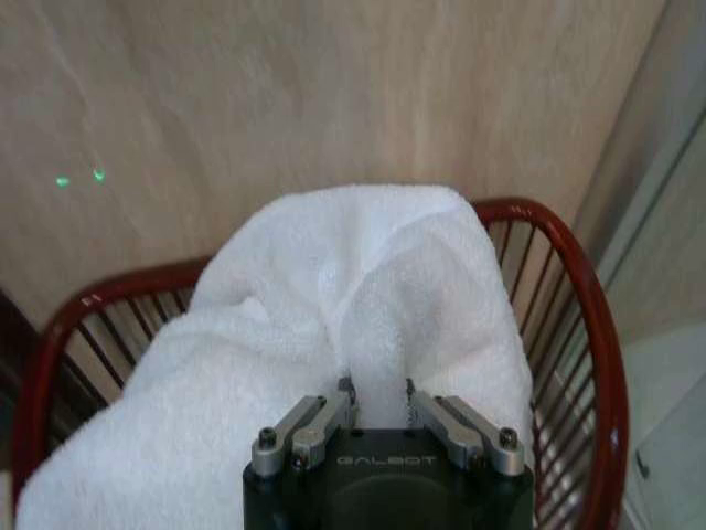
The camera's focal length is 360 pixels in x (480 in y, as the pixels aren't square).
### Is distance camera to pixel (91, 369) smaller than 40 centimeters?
Yes

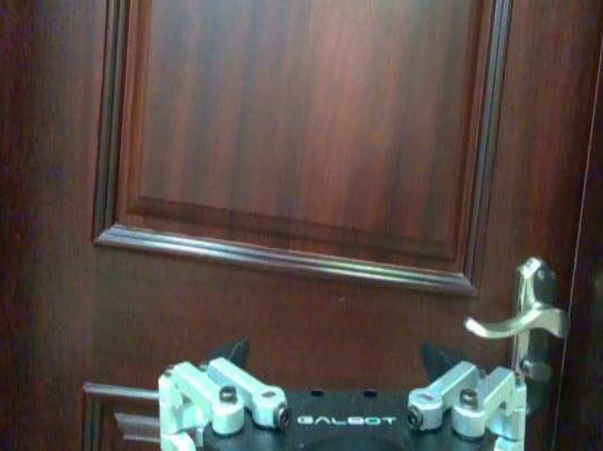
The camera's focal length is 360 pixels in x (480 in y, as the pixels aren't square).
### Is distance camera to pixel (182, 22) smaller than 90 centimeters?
Yes

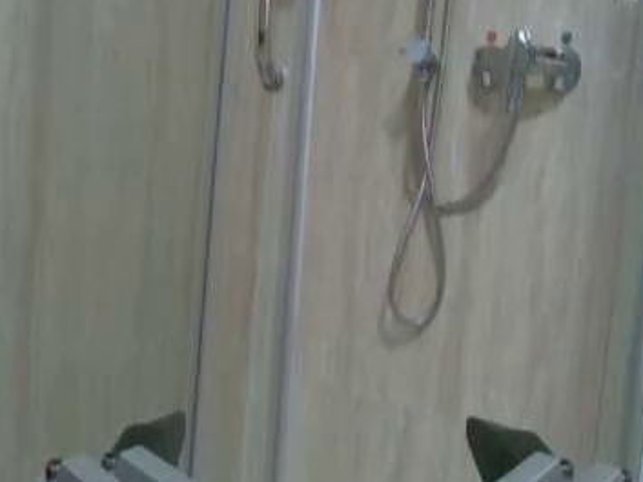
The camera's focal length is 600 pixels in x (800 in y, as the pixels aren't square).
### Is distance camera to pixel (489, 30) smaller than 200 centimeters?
Yes

